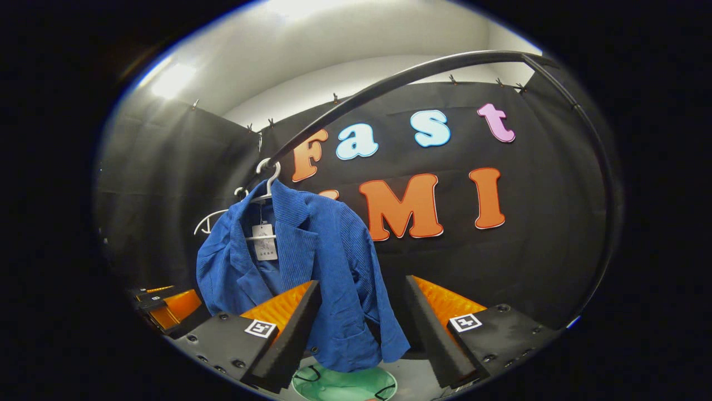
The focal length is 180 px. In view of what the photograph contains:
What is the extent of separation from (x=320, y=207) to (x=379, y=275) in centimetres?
20.5

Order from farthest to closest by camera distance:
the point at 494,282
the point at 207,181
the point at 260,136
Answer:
1. the point at 260,136
2. the point at 207,181
3. the point at 494,282

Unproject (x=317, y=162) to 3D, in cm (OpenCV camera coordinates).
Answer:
(-23.7, -28.0, 100.2)

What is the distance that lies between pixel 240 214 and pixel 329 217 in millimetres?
198

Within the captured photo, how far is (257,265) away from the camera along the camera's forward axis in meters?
0.371

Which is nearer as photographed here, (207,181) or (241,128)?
(207,181)

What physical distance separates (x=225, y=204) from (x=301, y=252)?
968 millimetres

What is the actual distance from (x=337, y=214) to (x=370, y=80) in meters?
1.477

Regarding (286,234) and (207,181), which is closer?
(286,234)

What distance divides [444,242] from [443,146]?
1.645ft

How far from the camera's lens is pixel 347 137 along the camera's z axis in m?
0.932

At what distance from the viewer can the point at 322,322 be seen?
31.2 cm

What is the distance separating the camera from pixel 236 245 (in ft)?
1.043

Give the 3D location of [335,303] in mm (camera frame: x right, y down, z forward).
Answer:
(-48, 238, 323)

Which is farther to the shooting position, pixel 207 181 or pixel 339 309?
pixel 207 181

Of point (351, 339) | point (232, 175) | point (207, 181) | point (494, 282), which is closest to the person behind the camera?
point (351, 339)

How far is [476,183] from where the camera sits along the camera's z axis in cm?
66.1

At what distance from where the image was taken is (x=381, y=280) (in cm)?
34.9

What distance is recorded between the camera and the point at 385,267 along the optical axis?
0.834m

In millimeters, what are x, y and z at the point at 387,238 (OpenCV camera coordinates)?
(143, 181, 836)

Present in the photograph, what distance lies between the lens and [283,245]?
0.315m

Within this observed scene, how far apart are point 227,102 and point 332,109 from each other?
253.4 cm

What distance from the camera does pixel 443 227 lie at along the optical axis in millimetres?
725
